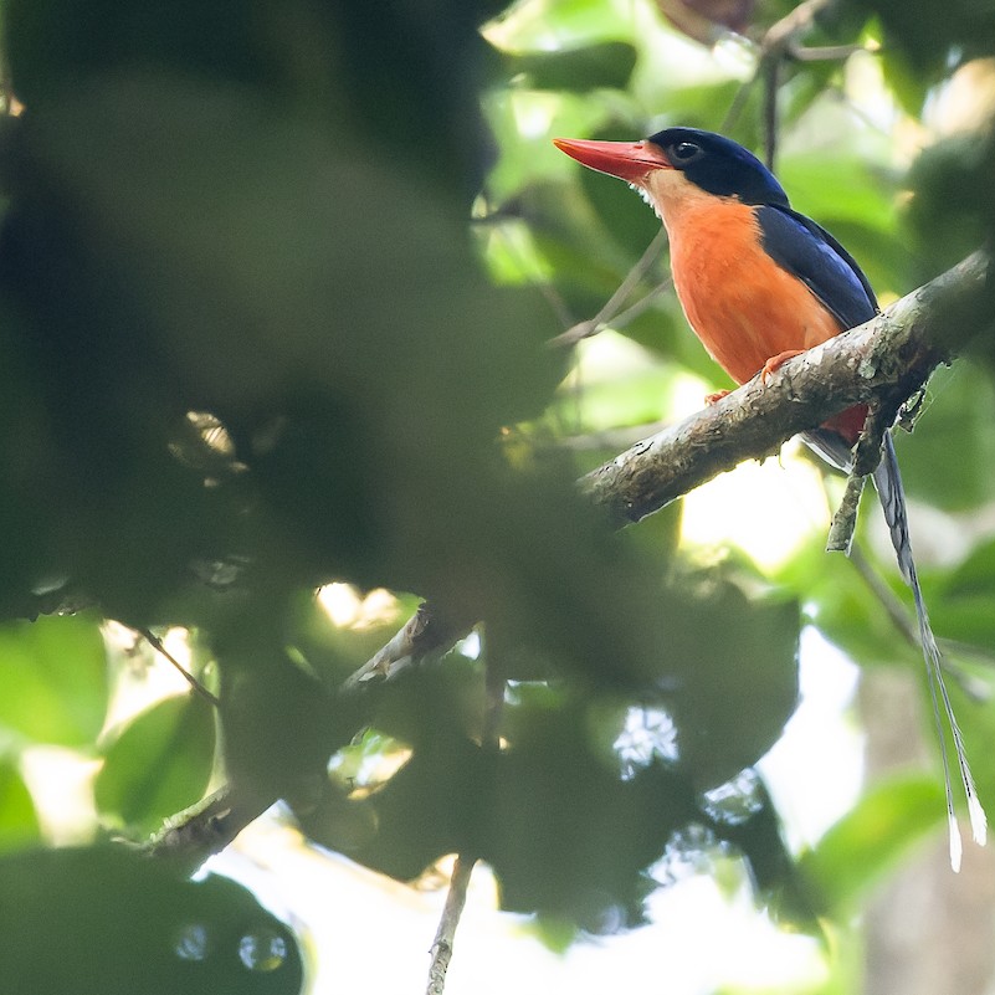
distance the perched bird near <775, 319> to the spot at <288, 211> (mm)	442
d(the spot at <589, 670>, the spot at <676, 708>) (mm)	11
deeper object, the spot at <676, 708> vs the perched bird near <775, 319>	perched bird near <775, 319>
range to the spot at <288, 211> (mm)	220
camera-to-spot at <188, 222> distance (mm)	218
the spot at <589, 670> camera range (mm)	223
